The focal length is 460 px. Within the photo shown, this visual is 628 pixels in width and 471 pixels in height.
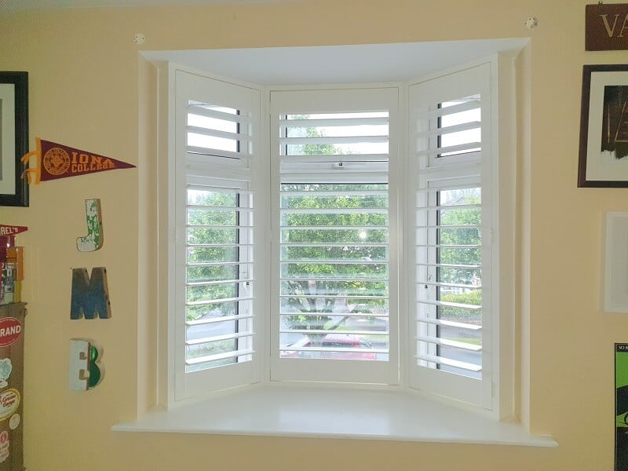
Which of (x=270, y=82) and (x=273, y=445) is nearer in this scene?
(x=273, y=445)

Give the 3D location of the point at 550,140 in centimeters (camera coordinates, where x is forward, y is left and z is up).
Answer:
(164, -85, 34)

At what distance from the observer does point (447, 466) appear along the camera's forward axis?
1646 mm

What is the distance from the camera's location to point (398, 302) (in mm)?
2066

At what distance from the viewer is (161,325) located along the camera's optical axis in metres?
1.87

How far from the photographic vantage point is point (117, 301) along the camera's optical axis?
177 centimetres

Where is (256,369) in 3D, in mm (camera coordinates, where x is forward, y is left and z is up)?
(2100, 265, -616)

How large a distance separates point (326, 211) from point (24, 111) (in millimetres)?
1280

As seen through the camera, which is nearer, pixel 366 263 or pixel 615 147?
pixel 615 147

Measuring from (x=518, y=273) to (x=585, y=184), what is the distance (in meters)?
0.39

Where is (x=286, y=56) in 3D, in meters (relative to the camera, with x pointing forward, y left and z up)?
(1.80, 0.11, 0.71)

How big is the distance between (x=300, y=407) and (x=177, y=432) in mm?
490

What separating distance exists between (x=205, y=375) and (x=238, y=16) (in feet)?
4.81

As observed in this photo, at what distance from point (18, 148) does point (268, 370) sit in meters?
1.39

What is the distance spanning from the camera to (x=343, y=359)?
209cm

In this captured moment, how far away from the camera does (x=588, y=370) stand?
1.62 m

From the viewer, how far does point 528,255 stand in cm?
167

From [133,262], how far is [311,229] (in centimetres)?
78

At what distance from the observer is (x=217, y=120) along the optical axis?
2051 mm

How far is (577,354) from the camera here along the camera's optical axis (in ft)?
5.34

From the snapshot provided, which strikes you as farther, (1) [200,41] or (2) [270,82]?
(2) [270,82]
